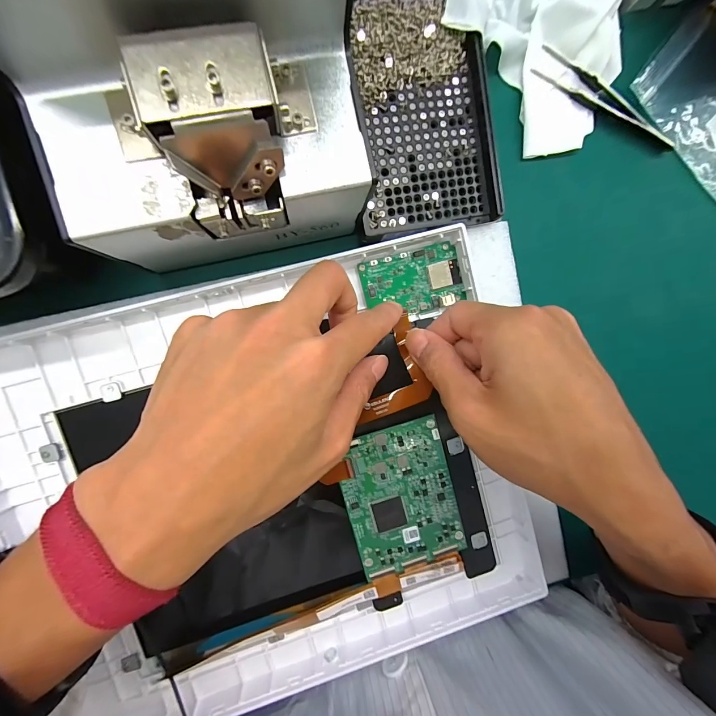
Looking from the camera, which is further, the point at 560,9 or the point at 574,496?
the point at 560,9

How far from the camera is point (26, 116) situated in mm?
123

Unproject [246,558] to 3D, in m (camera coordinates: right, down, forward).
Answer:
(-0.126, 0.226, 0.380)

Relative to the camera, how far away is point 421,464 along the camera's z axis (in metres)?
0.217

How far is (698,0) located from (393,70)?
0.221 meters

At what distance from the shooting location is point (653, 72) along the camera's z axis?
0.758 ft

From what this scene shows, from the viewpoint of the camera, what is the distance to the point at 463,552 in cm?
23.2

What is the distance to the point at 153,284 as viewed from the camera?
8.07 inches

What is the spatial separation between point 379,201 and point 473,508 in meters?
0.211

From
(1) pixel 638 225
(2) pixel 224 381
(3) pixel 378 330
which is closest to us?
(2) pixel 224 381

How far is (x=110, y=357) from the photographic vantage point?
0.215 meters

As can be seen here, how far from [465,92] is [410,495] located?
256 millimetres

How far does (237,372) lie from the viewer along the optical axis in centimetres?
13.1

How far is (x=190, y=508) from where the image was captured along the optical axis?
0.397ft

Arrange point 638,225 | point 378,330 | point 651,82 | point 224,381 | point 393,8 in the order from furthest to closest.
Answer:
point 638,225 → point 651,82 → point 393,8 → point 378,330 → point 224,381

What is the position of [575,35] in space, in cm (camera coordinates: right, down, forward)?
(13.7, -20.3, 21.2)

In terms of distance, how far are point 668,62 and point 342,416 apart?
0.325m

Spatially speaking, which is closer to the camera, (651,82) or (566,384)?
(566,384)

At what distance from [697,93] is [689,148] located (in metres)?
0.037

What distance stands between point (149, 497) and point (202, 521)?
20 millimetres

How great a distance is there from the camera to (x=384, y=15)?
194 mm

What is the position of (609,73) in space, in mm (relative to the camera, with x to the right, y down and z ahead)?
(171, -192, 228)
